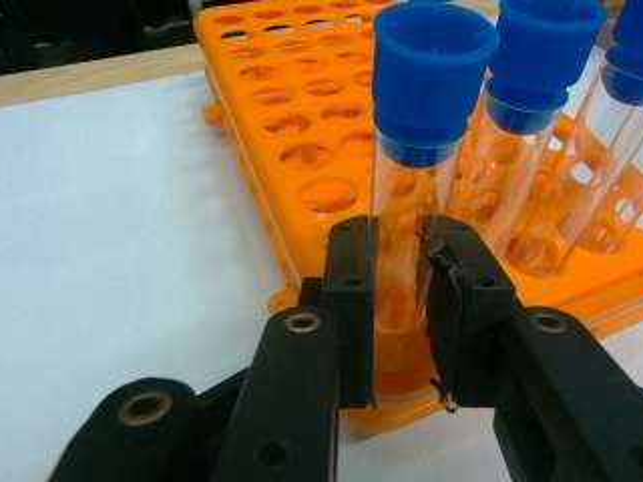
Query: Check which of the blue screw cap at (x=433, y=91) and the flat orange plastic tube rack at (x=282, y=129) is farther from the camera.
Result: The flat orange plastic tube rack.
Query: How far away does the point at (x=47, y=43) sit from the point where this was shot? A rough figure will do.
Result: 171 cm.
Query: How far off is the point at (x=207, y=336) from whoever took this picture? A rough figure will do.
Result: 16 cm.
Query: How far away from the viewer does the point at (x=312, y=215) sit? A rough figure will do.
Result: 13 cm.
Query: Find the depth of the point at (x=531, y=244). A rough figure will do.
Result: 11 cm.
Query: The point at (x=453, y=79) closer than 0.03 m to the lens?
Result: No.
